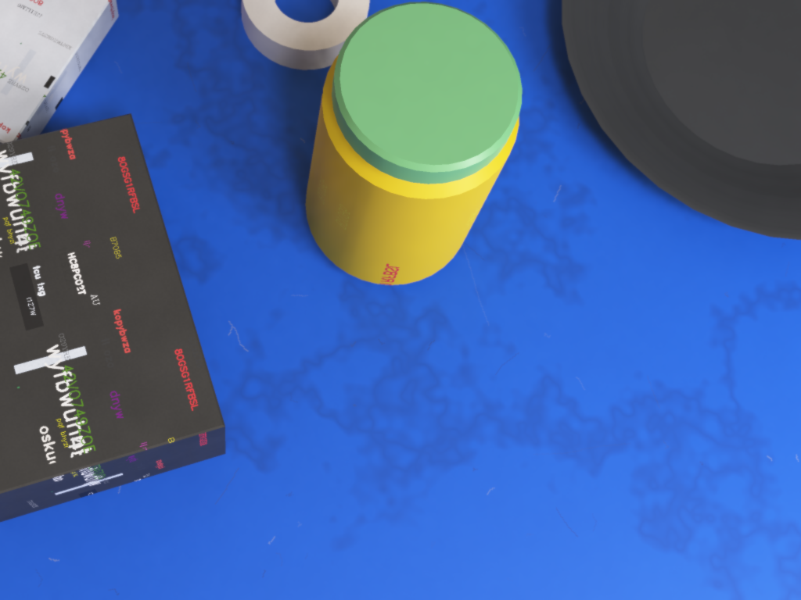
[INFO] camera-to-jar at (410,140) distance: 44.2 centimeters
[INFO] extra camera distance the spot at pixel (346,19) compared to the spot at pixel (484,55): 12.2 centimeters
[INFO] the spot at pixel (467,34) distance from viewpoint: 45.9 centimeters
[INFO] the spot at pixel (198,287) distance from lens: 54.8 centimeters
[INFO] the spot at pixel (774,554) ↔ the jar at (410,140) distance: 26.3 centimeters
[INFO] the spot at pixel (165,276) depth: 48.6 centimeters
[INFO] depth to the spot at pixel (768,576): 54.3 centimeters
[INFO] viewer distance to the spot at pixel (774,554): 54.6 centimeters
